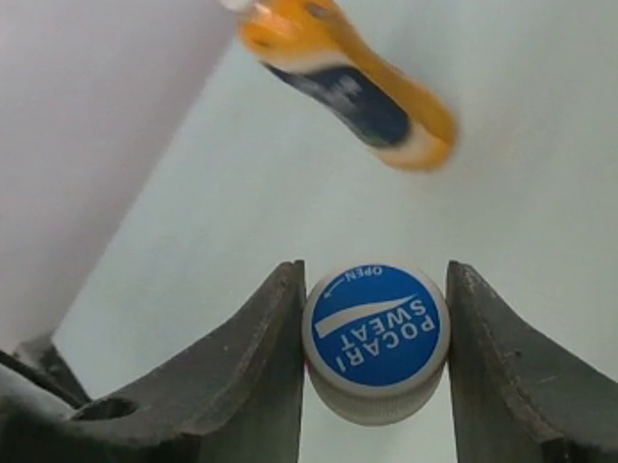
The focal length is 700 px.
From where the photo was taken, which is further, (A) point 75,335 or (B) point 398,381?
(A) point 75,335

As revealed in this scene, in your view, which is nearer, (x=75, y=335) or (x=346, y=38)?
(x=346, y=38)

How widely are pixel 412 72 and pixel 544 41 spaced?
12.6 cm

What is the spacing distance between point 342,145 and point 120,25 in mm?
357

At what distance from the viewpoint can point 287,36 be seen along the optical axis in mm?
424

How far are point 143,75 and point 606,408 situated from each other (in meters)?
0.846

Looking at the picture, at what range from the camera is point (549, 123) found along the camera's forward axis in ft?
1.568

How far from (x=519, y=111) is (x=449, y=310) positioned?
401 millimetres

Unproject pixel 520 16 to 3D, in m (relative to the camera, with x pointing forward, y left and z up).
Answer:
(0.537, -0.170, 0.172)

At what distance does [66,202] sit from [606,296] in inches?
25.86

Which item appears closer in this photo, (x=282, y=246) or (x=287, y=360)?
(x=287, y=360)

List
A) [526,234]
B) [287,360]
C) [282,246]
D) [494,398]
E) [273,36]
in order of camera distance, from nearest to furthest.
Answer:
[494,398] < [287,360] < [273,36] < [526,234] < [282,246]

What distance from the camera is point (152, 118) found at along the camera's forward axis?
0.884 meters

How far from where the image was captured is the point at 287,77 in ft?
1.489

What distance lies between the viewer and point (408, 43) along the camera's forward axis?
0.619 m

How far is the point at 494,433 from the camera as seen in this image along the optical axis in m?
0.081

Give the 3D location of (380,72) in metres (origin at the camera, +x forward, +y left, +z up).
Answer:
(0.468, -0.049, 0.108)

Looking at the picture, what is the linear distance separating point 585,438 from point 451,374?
0.240 feet

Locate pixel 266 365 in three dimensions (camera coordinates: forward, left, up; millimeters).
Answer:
(96, 6, -18)

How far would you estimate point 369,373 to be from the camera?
12.6 cm

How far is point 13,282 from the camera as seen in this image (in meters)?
0.860

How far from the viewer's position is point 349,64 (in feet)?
1.464

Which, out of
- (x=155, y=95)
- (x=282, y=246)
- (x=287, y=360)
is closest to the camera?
(x=287, y=360)
